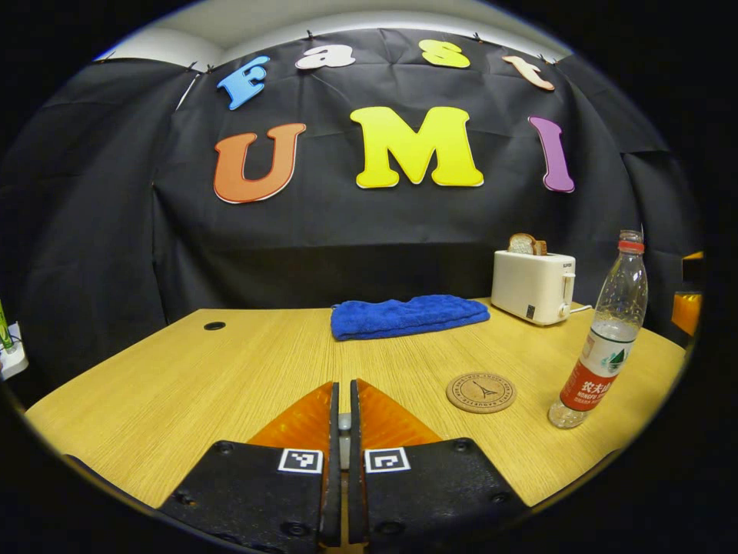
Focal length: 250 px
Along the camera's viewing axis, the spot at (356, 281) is 24.2 in out.
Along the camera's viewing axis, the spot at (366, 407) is 4.3 in out.
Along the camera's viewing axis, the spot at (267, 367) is 12.6 in out.
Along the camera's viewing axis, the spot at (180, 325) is 18.1 in out.
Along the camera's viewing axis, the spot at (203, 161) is 22.9 in out.
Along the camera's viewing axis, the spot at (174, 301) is 24.5 in out.
